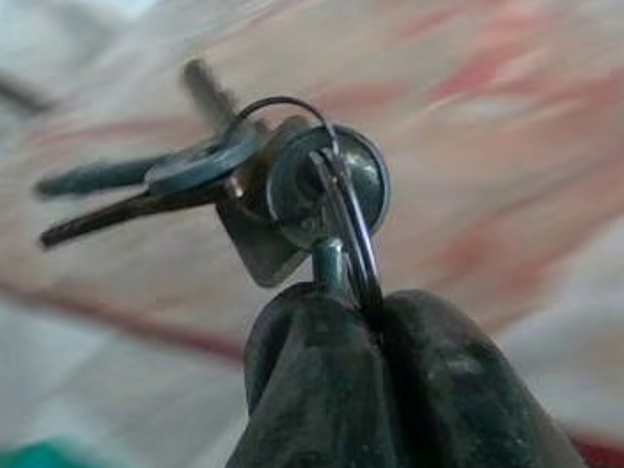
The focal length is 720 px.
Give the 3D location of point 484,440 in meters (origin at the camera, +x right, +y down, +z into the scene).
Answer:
(0.015, 0.018, 0.062)

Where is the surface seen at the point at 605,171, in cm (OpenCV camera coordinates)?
(10.4, -2.2, 25.9)

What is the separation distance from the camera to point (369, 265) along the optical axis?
10.2 cm

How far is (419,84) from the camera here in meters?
0.321

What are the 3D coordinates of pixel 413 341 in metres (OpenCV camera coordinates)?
(0.011, 0.011, 0.076)

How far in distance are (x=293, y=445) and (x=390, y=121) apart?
0.852ft

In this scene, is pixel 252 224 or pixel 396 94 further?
pixel 396 94

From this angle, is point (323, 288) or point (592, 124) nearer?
point (323, 288)

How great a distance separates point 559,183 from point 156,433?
694 mm

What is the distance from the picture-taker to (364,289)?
0.099 metres

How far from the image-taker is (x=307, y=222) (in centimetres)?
10.7

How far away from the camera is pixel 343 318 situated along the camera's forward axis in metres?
0.086

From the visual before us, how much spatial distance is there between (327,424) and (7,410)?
859 millimetres

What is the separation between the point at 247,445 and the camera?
65 millimetres

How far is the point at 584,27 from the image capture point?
31.6cm

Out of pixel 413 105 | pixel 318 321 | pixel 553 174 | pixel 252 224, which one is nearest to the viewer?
pixel 318 321

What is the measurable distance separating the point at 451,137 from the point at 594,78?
0.201ft

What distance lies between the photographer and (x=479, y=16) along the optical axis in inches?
13.42

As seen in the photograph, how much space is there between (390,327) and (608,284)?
167 mm

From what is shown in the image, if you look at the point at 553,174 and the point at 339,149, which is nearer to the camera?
the point at 339,149

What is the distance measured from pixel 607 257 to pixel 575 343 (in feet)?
0.113

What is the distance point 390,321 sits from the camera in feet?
0.279

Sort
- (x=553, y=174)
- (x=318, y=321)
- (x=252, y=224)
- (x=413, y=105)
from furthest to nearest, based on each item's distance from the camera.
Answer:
(x=413, y=105)
(x=553, y=174)
(x=252, y=224)
(x=318, y=321)
